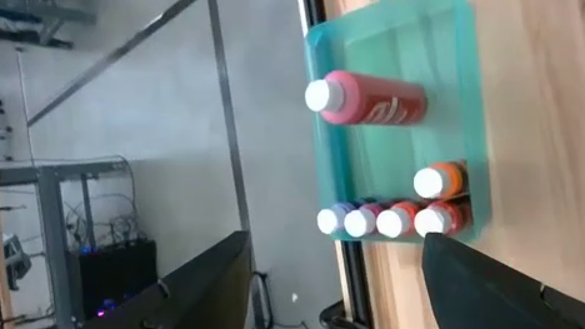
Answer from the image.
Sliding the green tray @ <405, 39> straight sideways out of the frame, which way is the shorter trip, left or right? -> Right.
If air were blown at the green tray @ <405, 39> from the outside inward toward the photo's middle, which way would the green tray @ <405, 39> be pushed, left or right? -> Left.
